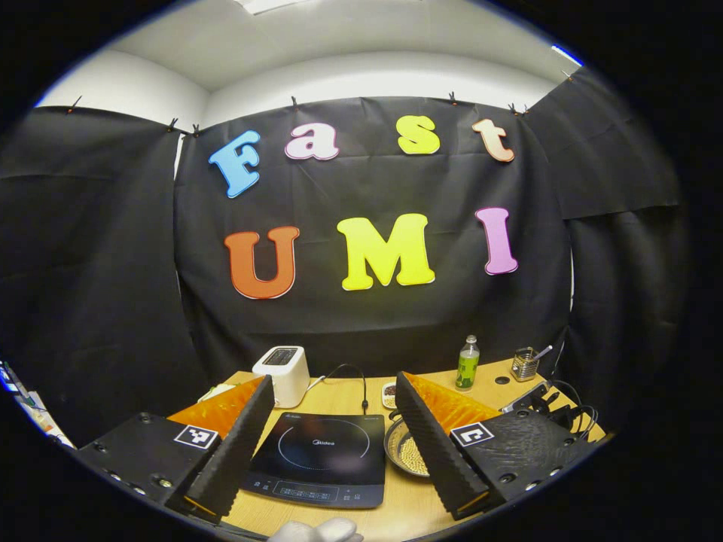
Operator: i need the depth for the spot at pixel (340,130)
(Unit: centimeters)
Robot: 84 cm.
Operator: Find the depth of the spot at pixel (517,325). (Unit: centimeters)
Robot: 80 cm.
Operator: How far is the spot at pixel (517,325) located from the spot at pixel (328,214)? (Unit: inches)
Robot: 35 in.
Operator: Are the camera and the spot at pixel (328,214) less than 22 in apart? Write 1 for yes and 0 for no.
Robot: 0
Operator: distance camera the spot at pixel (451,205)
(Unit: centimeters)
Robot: 83 cm.
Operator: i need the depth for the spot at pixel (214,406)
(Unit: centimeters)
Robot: 9 cm.
